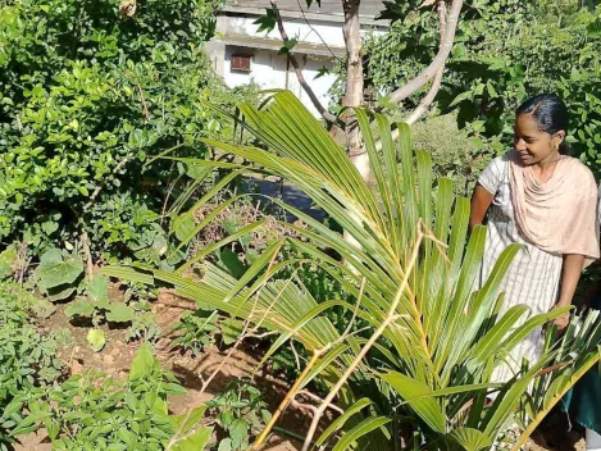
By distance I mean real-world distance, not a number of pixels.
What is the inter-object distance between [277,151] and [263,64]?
61.5ft

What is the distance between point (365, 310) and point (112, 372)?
7.07ft

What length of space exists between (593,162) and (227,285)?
2.15 meters

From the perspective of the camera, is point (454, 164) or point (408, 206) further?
point (454, 164)

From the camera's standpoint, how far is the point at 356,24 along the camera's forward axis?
379 cm

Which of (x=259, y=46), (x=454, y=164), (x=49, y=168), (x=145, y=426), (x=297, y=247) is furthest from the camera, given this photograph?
(x=259, y=46)

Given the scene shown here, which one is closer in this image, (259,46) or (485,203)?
(485,203)

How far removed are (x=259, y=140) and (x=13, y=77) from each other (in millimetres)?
2475

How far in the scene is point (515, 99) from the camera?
4023 mm

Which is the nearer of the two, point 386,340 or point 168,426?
point 386,340

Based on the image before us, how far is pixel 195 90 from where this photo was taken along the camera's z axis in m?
4.68

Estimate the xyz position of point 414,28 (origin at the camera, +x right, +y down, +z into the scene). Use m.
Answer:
(1.01, -1.75, 7.37)

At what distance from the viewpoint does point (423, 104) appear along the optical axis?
3.67m

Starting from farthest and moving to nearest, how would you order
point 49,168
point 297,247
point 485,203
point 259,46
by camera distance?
1. point 259,46
2. point 49,168
3. point 485,203
4. point 297,247

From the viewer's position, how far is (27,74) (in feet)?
14.3

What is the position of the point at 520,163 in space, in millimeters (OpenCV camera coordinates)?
(784, -214, 2898)

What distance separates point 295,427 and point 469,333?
53.3 inches

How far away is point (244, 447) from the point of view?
293 cm

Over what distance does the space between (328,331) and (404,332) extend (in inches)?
13.5

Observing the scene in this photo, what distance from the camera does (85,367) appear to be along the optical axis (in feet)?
12.8

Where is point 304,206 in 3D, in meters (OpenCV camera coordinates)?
(0.03, -0.17, 7.84)

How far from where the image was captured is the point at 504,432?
2.38 metres

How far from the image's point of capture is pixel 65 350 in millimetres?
3992
